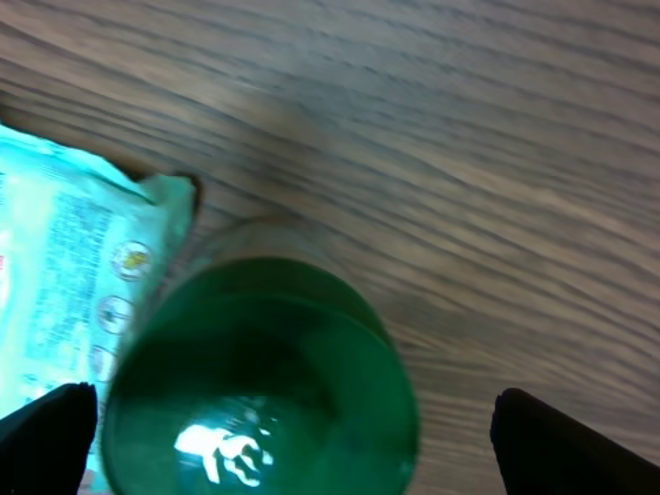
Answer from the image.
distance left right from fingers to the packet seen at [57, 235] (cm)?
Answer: 7.4 cm left
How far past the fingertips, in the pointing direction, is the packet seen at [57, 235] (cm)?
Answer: About 5.4 cm
